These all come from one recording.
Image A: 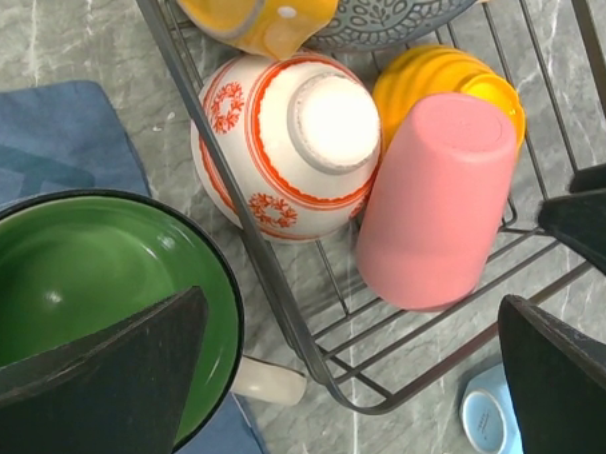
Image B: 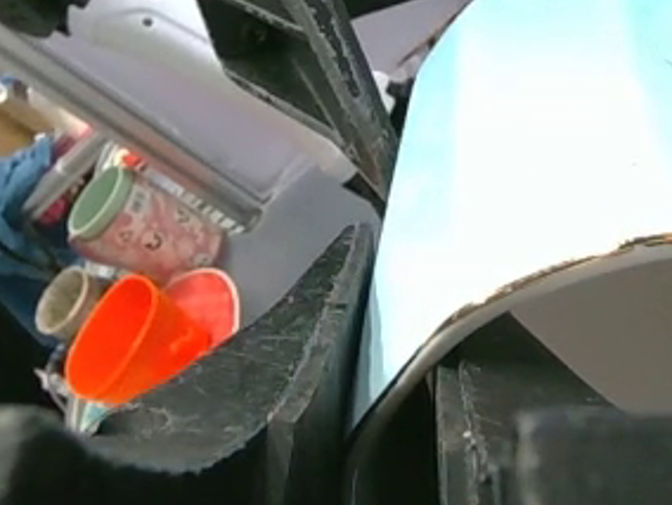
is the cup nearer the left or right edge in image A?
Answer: right
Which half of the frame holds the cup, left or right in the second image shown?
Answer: left
